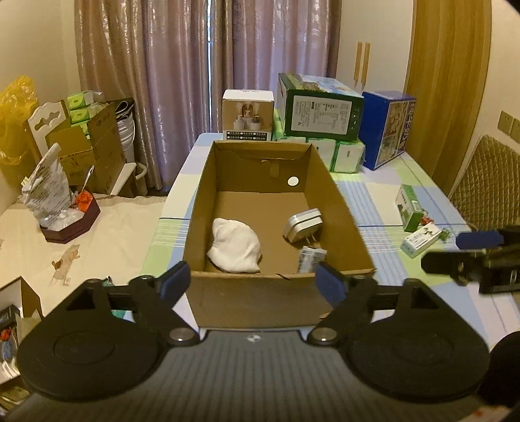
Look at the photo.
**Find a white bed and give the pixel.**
There isn't a white bed in this view.

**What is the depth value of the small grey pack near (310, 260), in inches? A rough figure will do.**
15 in

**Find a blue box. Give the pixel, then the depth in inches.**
(388, 128), 24 in

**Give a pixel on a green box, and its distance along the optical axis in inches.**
(319, 108), 22 in

